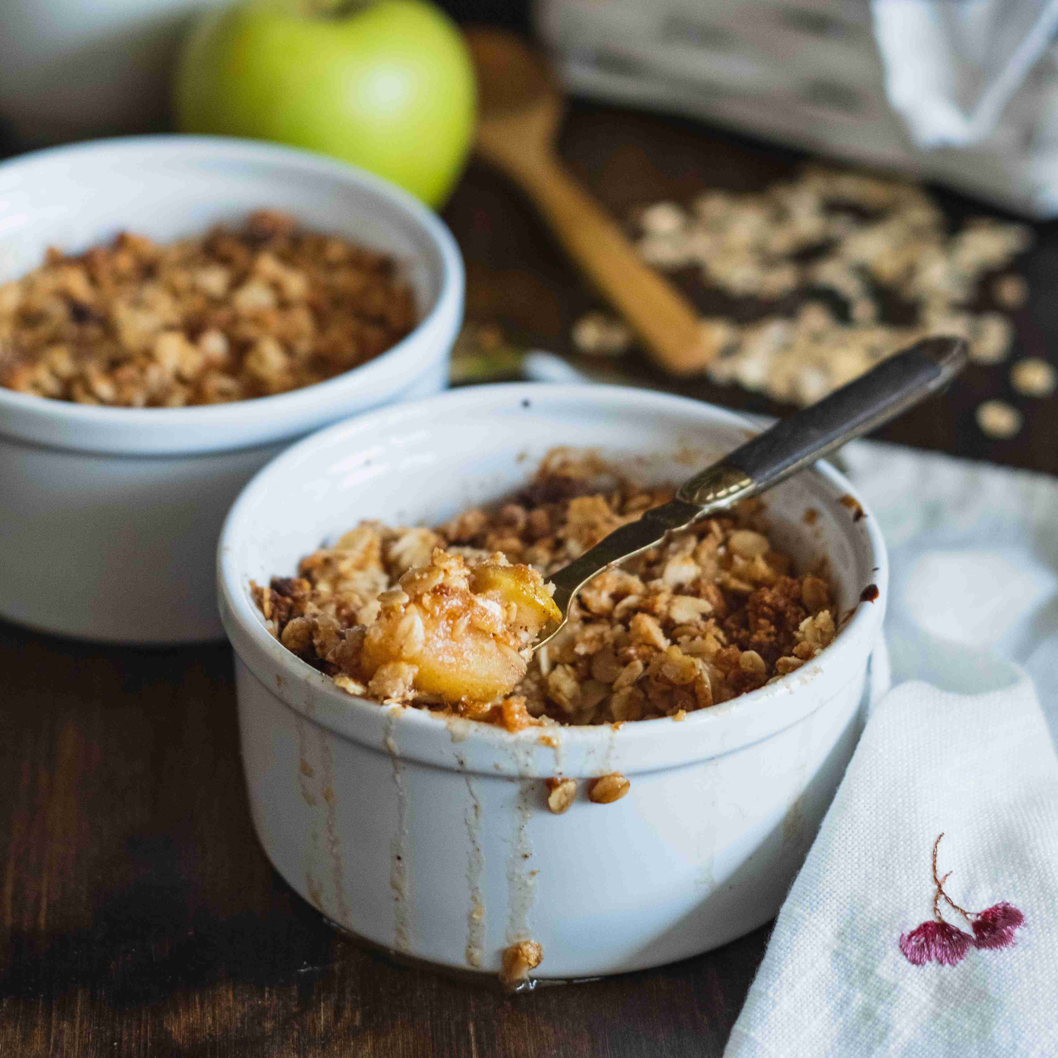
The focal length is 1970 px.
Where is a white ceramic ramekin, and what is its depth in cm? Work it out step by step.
Location: (477, 787)
Edge pixels: (218, 570), (810, 835)
Apparent span = √((810 - 218)² + (835 - 570)²) = 649 px
True span ≈ 9.4 cm
Depth = focal length × true span / apparent span = 1970 × 9.4 / 649 = 28.5 cm
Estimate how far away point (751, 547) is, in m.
0.322
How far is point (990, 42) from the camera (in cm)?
46.9
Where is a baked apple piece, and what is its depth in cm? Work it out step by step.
Location: (459, 628)
Edge pixels: (360, 658), (552, 601)
Apparent span = √((552 - 360)² + (658 - 601)²) = 200 px
True span ≈ 2.8 cm
Depth = focal length × true span / apparent span = 1970 × 2.8 / 200 = 27.6 cm
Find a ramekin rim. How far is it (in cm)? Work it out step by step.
Location: (492, 731)
Edge pixels: (222, 594), (883, 588)
Apparent span = √((883 - 222)² + (594 - 588)²) = 661 px
True span ≈ 9.5 cm
Depth = focal length × true span / apparent span = 1970 × 9.5 / 661 = 28.3 cm
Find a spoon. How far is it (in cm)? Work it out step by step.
Location: (771, 458)
Edge pixels: (533, 645), (965, 344)
Apparent span = √((965 - 533)² + (645 - 344)²) = 527 px
True span ≈ 8.5 cm
Depth = focal length × true span / apparent span = 1970 × 8.5 / 527 = 31.8 cm
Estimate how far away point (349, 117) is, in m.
0.444
